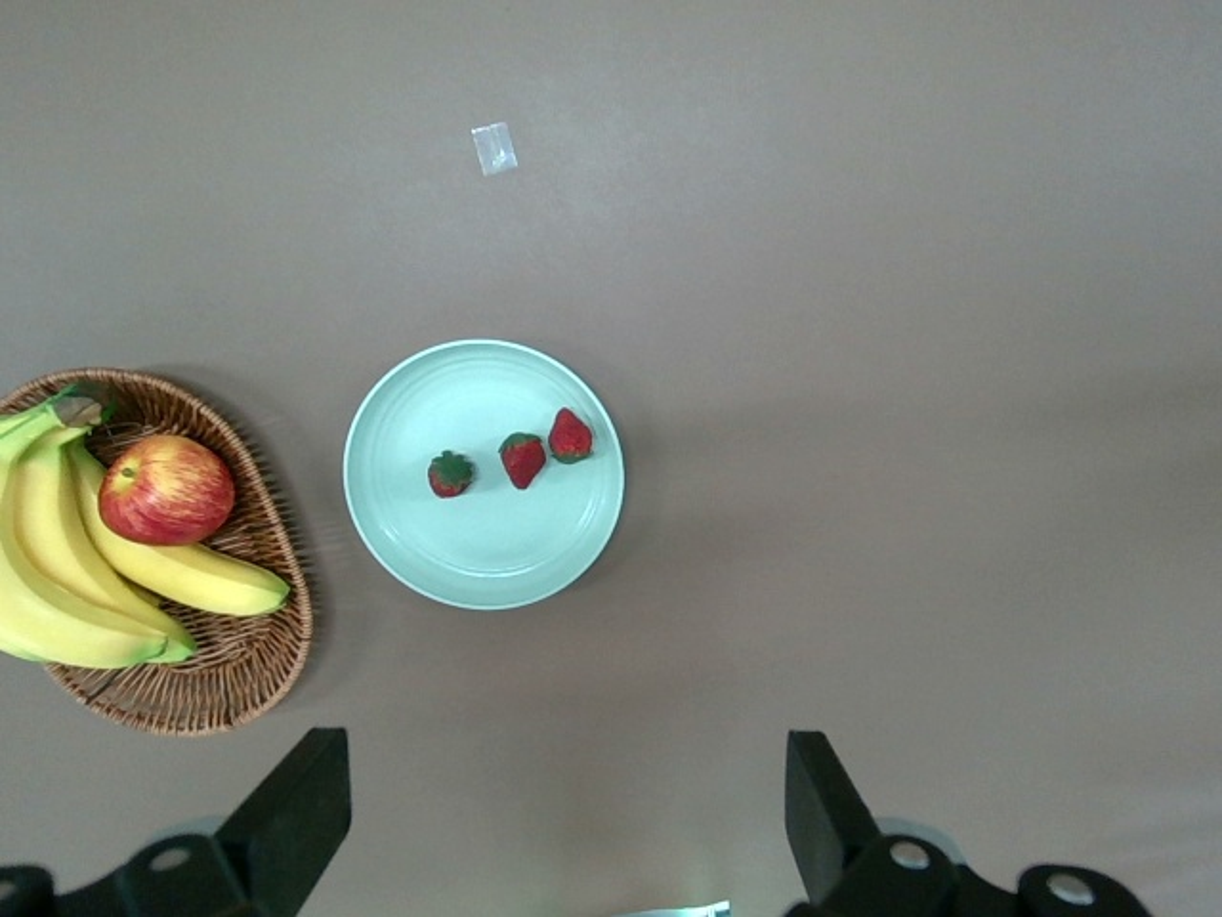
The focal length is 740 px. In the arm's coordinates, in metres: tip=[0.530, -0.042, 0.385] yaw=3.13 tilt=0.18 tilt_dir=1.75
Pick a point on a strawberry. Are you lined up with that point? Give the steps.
Strawberry: pixel (524, 457)
Spot straight below the gripper: (583, 414)
Gap right in the picture: about -0.041 m
Gap up in the picture: about -0.024 m
Picture right, in the arm's axes = (cos(yaw), sin(yaw)) = (cos(3.13), sin(3.13)) = (-1.000, 0.012)
Picture up, in the arm's axes = (-sin(yaw), cos(yaw)) = (-0.012, -1.000)
Move = gap right * picture right + gap up * picture up = -0.041 * (-1.000, 0.012) + (-0.024) * (-0.012, -1.000) = (0.041, 0.024) m
Goal = tip + move = (0.530, -0.042) + (0.041, 0.024) = (0.571, -0.018) m
Length of the move = sqrt(0.041^2 + 0.024^2) = 0.048 m
Lined up (within 0.02 m)? 0.048 >= 0.02, so no
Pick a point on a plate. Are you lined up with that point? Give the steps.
Plate: pixel (489, 549)
Spot straight below the gripper: (583, 414)
Gap right in the picture: about -0.072 m
Gap up in the picture: about -0.102 m
Picture right, in the arm's axes = (cos(yaw), sin(yaw)) = (cos(3.13), sin(3.13)) = (-1.000, 0.012)
Picture up, in the arm's axes = (-sin(yaw), cos(yaw)) = (-0.012, -1.000)
Move = gap right * picture right + gap up * picture up = -0.072 * (-1.000, 0.012) + (-0.102) * (-0.012, -1.000) = (0.073, 0.101) m
Goal = tip + move = (0.530, -0.042) + (0.073, 0.101) = (0.603, 0.059) m
Length of the move = sqrt(0.073^2 + 0.101^2) = 0.125 m
Lined up (within 0.02 m)? 0.125 >= 0.02, so no
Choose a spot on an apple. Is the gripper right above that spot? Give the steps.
Apple: pixel (167, 491)
Spot straight below the gripper: (583, 414)
Gap right in the picture: about -0.263 m
Gap up in the picture: about -0.031 m
Picture right, in the arm's axes = (cos(yaw), sin(yaw)) = (cos(3.13), sin(3.13)) = (-1.000, 0.012)
Picture up, in the arm's axes = (-sin(yaw), cos(yaw)) = (-0.012, -1.000)
Move = gap right * picture right + gap up * picture up = -0.263 * (-1.000, 0.012) + (-0.031) * (-0.012, -1.000) = (0.263, 0.028) m
Goal = tip + move = (0.530, -0.042) + (0.263, 0.028) = (0.793, -0.014) m
Length of the move = sqrt(0.263^2 + 0.028^2) = 0.264 m
Lined up (within 0.02 m)? 0.264 >= 0.02, so no
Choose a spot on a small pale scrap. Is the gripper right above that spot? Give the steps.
Small pale scrap: pixel (493, 144)
Spot straight below the gripper: (583, 414)
Gap right in the picture: about -0.055 m
Gap up in the picture: about 0.182 m
Picture right, in the arm's axes = (cos(yaw), sin(yaw)) = (cos(3.13), sin(3.13)) = (-1.000, 0.012)
Picture up, in the arm's axes = (-sin(yaw), cos(yaw)) = (-0.012, -1.000)
Move = gap right * picture right + gap up * picture up = -0.055 * (-1.000, 0.012) + 0.182 * (-0.012, -1.000) = (0.053, -0.183) m
Goal = tip + move = (0.530, -0.042) + (0.053, -0.183) = (0.583, -0.225) m
Length of the move = sqrt(0.053^2 + (-0.183)^2) = 0.191 m
Lined up (within 0.02 m)? 0.191 >= 0.02, so no
